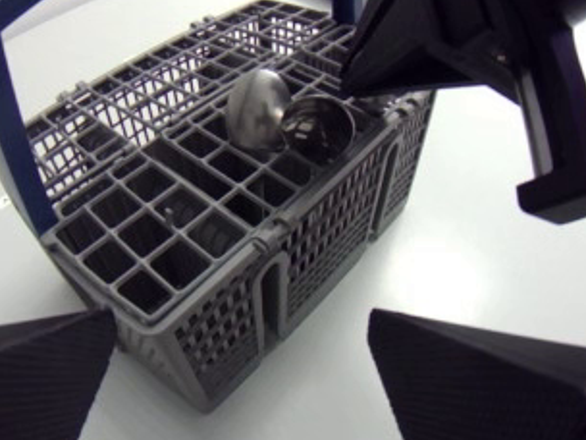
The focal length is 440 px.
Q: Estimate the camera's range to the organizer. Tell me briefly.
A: The organizer sits about 0.161 m away.
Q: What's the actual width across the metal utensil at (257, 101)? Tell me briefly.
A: About 0.022 m across.
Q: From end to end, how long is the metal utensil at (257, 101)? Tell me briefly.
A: Around 0.033 m, longest side.
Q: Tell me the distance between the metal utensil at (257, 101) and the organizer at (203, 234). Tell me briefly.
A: Roughly 0.057 m in a straight line.
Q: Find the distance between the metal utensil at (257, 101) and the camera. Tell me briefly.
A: Roughly 0.171 m from the viewpoint.
